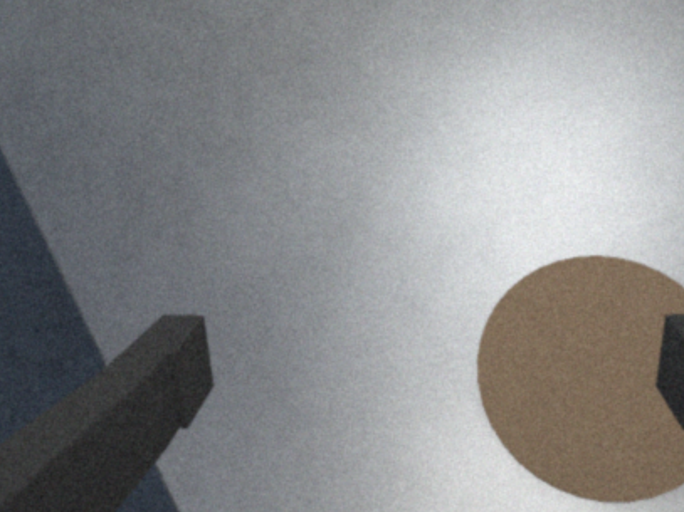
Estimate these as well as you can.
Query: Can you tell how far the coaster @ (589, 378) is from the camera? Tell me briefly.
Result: From where the picture was taken, the coaster @ (589, 378) is about 9.8 inches away.
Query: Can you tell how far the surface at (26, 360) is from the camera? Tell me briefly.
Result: From where the picture was taken, the surface at (26, 360) is about 44.3 inches away.
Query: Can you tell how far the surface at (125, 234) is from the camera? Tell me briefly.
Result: From where the picture was taken, the surface at (125, 234) is about 13.5 inches away.
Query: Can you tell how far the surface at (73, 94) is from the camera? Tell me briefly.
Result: From where the picture was taken, the surface at (73, 94) is about 15.7 inches away.
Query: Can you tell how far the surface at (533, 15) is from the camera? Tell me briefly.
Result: From where the picture was taken, the surface at (533, 15) is about 13.5 inches away.
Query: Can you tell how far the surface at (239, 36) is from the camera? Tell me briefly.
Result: From where the picture was taken, the surface at (239, 36) is about 15.3 inches away.
